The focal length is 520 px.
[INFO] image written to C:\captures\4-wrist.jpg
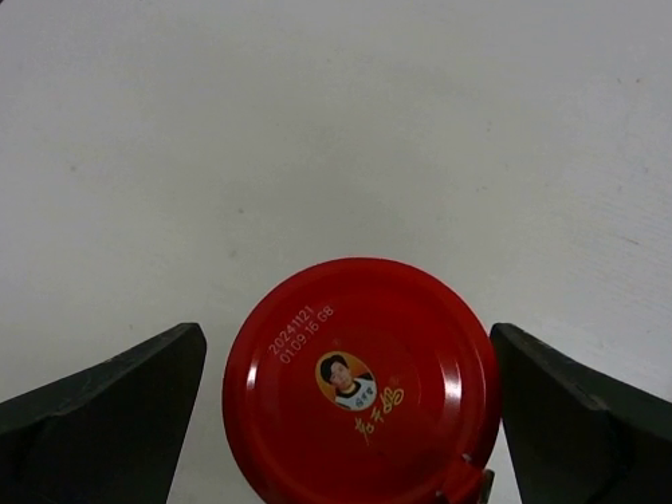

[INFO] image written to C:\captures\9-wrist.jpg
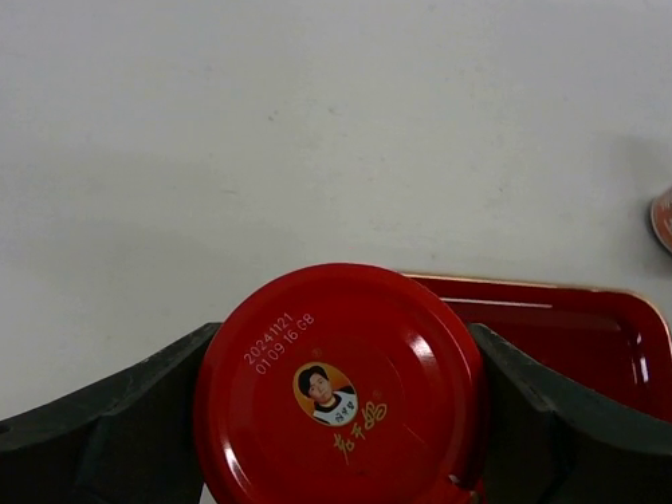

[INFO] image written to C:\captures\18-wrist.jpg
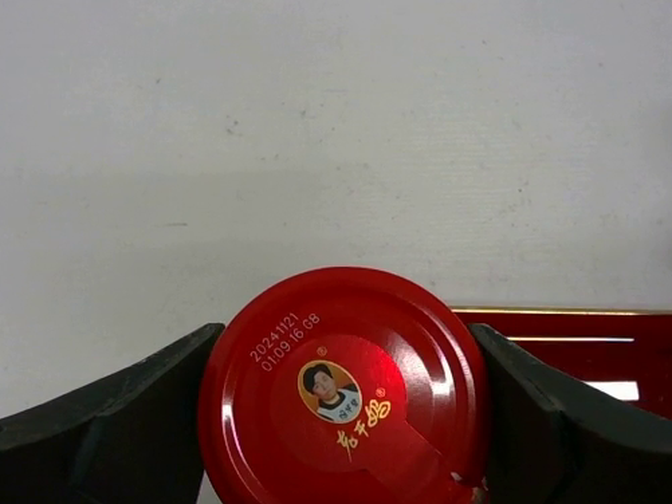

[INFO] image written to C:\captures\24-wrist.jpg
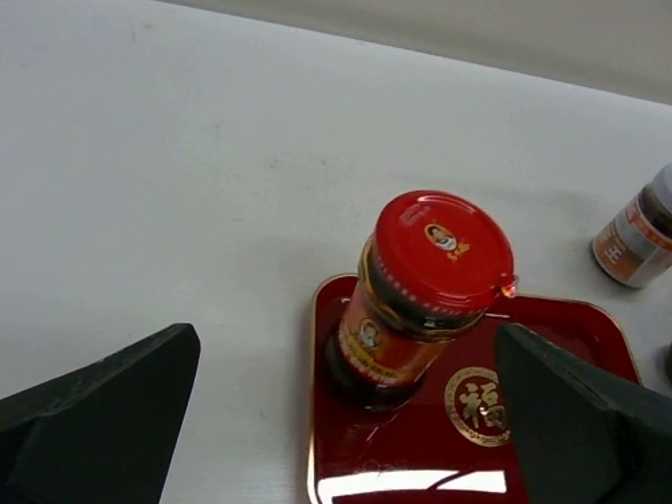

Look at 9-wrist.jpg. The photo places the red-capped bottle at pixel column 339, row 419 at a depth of 110 millimeters.
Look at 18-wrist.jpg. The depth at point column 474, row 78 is 330 millimeters.
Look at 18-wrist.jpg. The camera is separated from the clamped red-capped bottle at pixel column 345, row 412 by 112 millimeters.
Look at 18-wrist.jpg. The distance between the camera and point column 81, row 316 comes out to 268 millimeters.
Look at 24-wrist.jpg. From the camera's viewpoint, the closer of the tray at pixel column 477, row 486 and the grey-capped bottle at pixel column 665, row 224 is the tray.
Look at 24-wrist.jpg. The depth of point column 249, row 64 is 509 millimeters.
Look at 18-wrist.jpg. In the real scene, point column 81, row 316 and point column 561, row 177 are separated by 273 millimeters, point to point.
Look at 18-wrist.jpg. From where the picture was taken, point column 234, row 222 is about 289 millimeters away.
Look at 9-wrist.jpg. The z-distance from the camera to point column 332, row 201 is 354 millimeters.
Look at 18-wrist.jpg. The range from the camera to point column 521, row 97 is 324 millimeters.
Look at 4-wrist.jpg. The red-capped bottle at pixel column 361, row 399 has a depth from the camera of 114 millimeters.
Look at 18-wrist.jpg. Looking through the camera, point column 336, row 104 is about 322 millimeters away.
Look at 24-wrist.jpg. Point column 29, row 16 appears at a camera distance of 479 millimeters.
